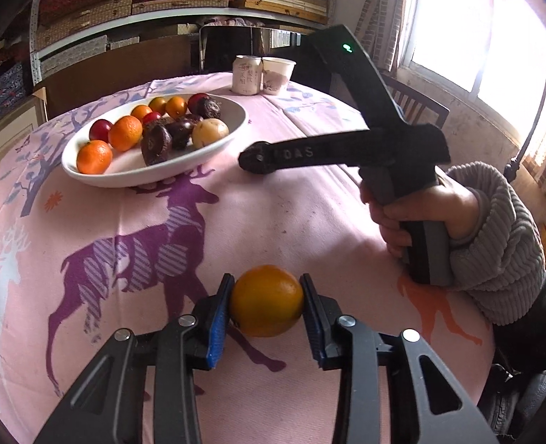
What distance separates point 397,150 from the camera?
11.0 centimetres

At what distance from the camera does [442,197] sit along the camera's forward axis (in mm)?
116

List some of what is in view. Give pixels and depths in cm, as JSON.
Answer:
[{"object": "chair", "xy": [418, 106], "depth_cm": 64.6}, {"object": "orange", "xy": [267, 300], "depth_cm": 9.6}]

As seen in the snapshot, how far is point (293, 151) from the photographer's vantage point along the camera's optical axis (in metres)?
0.14

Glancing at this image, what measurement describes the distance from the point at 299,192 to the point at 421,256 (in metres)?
0.13

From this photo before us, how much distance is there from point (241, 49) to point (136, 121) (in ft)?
8.78

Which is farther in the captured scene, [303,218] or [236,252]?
[303,218]

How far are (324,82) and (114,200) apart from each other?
1.59 m

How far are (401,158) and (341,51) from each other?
78 mm

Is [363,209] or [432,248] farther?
[363,209]

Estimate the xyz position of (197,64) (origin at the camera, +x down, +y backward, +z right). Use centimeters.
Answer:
(-83.3, -88.6, -39.0)

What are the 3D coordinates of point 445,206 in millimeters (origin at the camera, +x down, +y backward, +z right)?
(-12, -116, 118)

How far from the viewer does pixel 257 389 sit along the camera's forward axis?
9.9 centimetres

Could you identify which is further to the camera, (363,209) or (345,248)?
(363,209)

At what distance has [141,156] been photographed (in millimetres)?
215

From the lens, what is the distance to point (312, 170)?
0.822ft

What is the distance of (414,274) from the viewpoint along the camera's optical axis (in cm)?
15.6

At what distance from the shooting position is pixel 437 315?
13.8cm
